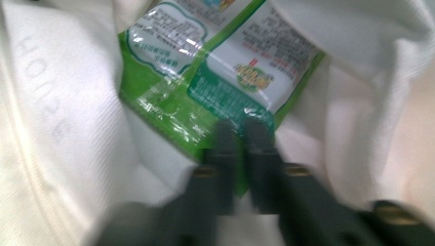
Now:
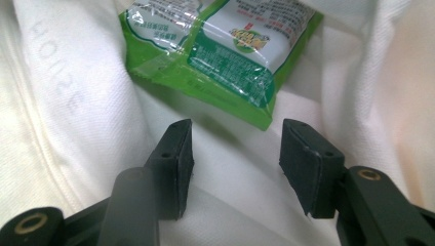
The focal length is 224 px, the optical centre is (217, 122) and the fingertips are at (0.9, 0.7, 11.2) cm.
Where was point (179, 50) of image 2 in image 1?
[178, 79]
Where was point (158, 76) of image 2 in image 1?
[155, 104]
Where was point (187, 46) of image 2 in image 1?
[188, 76]
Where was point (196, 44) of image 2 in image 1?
[198, 75]
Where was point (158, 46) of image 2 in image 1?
[157, 71]
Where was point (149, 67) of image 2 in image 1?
[146, 93]
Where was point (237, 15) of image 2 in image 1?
[242, 49]
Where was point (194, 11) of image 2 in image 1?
[198, 41]
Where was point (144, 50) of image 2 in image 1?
[142, 74]
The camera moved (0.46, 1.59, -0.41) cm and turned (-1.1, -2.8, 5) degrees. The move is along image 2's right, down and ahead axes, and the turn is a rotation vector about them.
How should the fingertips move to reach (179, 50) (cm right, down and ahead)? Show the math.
Same point in image 1: (178, 79)
Lens distortion: small
Without the rotation = (178, 79) rotated by (1.1, 2.8, -5) degrees = (185, 78)
Parallax in y = 78 − 50 = 28 px
Pixels from centre = 78 − 122 = -44 px
Depth = (focal length × move down − pixels from centre × move ahead) ÷ parallax = (224 × 1.59 − (-44) × (-0.41)) ÷ 28 = (356.16 − 18.04) ÷ 28 = 338.12 ÷ 28 = 12.1 cm
Right of the camera = (x − centre x) × depth ÷ focal length = (179 − 217) × 12.1 ÷ 224 = -2.1 cm
Down from the camera = (y − centre y) × depth ÷ focal length = (50 − 122) × 12.1 ÷ 224 = -3.9 cm
Offset = (right, down, depth) − fingertips = (-2.1, -3.9, 12.1) − (0.9, 0.7, 11.2) = (-3.0, -4.6, 0.9) cm
Between the fingers? no
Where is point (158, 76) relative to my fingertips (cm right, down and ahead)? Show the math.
Same point in image 1: (155, 104)
Lens distortion: small
Without the rotation = (155, 104) rotated by (1.1, 2.8, -5) degrees = (165, 105)
Parallax in y = 105 − 76 = 29 px
Pixels from centre = 105 − 122 = -17 px
Depth = (focal length × move down − pixels from centre × move ahead) ÷ parallax = (224 × 1.59 − (-17) × (-0.41)) ÷ 29 = (356.16 − 6.97) ÷ 29 = 349.19 ÷ 29 = 12.0 cm
Right of the camera = (x − centre x) × depth ÷ focal length = (158 − 217) × 12.0 ÷ 224 = -3.2 cm
Down from the camera = (y − centre y) × depth ÷ focal length = (76 − 122) × 12.0 ÷ 224 = -2.5 cm
Offset = (right, down, depth) − fingertips = (-3.2, -2.5, 12.0) − (0.9, 0.7, 11.2) = (-4.1, -3.2, 0.8) cm
Between the fingers? no
